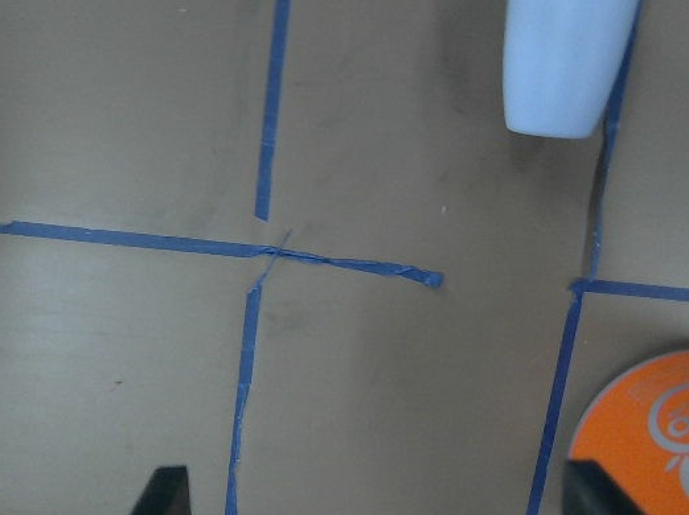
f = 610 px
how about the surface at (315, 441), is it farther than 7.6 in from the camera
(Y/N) Y.
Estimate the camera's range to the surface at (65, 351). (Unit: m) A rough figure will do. Around 0.44 m.
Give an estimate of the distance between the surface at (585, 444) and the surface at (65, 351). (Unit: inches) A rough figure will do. Around 15 in.
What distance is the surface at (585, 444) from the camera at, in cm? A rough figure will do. Around 45 cm.
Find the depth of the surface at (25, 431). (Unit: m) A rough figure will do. Around 0.45 m.
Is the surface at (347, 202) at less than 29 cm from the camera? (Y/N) N.
